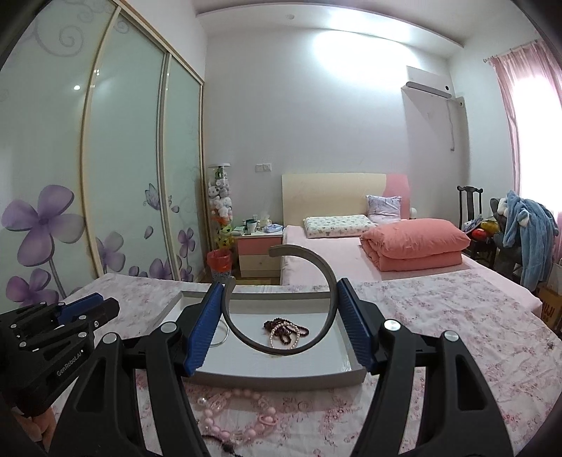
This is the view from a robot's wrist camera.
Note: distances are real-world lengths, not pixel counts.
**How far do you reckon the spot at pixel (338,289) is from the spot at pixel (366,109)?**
2.63m.

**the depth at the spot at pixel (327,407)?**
0.18m.

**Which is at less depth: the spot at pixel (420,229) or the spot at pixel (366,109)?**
The spot at pixel (420,229).

